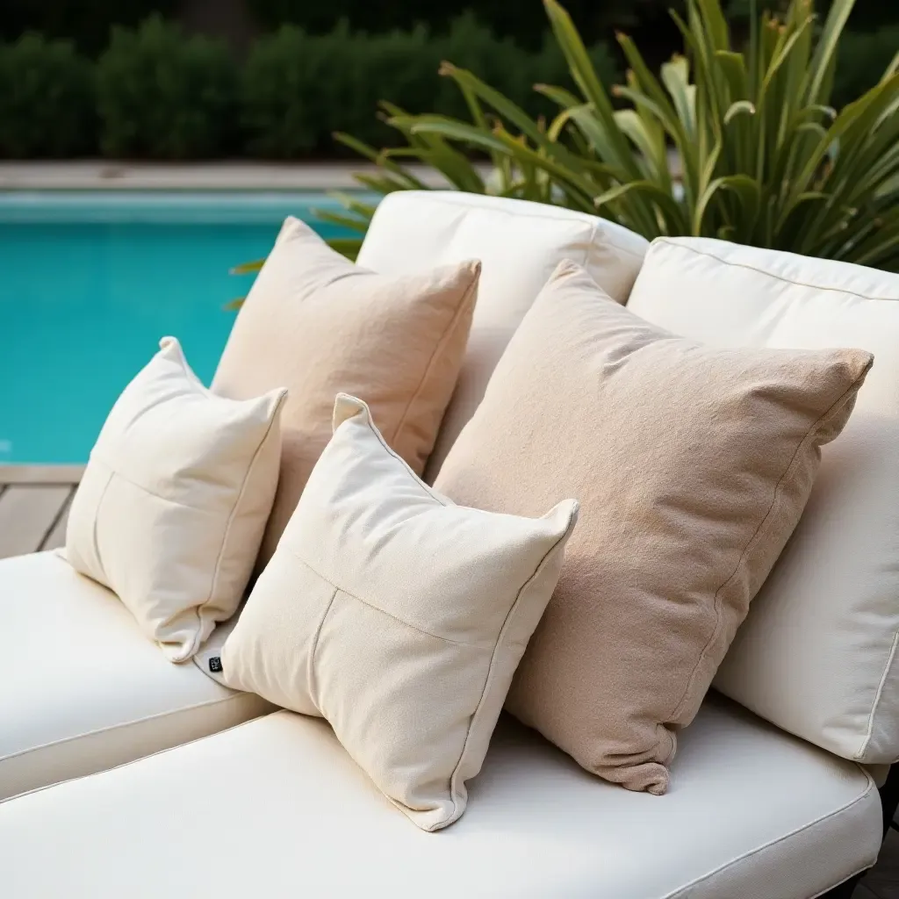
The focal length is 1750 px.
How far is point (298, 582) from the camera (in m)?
2.13
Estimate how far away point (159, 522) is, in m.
2.44
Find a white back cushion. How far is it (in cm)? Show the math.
Position in the image: (503, 269)
Opposite edges: (361, 263), (638, 236)
Apparent span = √((638 − 361)² + (263 − 236)²) = 278 px
Real span ≈ 41.6 cm
Distance = focal length × real span / apparent span = 1750 × 41.6 / 278 = 261.9 cm
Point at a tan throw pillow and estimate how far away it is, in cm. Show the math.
Position in the image: (643, 507)
Opposite edges: (607, 777), (665, 331)
Apparent span = √((665 − 607)² + (777 − 331)²) = 450 px
Real span ≈ 52.2 cm
Distance = focal length × real span / apparent span = 1750 × 52.2 / 450 = 203.0 cm
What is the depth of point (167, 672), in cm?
235.1
